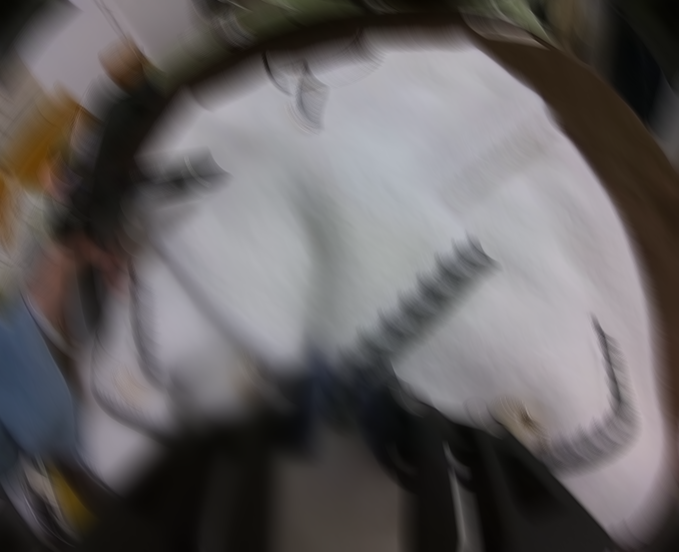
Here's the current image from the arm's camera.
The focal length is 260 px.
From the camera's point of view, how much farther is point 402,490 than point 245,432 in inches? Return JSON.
{"value_in": 0.9}

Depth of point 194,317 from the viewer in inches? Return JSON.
{"value_in": 5.7}

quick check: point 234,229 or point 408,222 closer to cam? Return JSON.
{"value": "point 408,222"}

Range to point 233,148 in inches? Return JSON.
{"value_in": 8.1}

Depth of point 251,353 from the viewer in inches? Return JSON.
{"value_in": 4.9}

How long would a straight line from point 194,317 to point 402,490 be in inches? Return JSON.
{"value_in": 5.9}

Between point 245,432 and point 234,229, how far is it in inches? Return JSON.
{"value_in": 5.0}

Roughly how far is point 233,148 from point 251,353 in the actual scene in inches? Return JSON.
{"value_in": 7.4}

